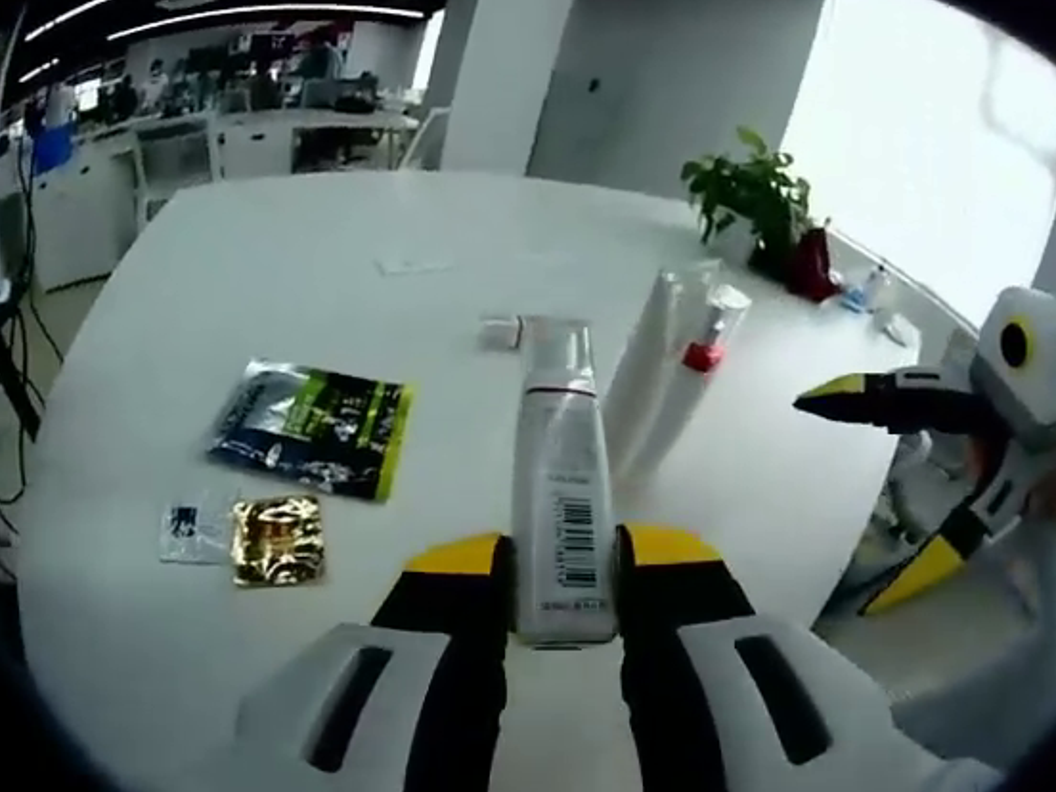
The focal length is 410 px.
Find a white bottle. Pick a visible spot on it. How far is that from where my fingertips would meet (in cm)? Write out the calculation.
Where the fingertips would meet: at (550, 498), depth ≈ 12.4 cm
White bottle: at (561, 481), depth ≈ 10.8 cm
Ahead = object depth - fingertip depth = 10.8 - 12.4 = -1.6 cm
Right of the fingertips ≈ 0.3 cm
Down from the fingertips ≈ -1.2 cm
Distance = √(ahead² + right² + down²) = √((-1.6)² + 0.3² + (-1.2)²) = 2.0 cm
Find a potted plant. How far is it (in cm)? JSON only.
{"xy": [752, 198], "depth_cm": 88.3}
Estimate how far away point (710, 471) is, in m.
0.34
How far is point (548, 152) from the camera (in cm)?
351.5
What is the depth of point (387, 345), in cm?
37.5
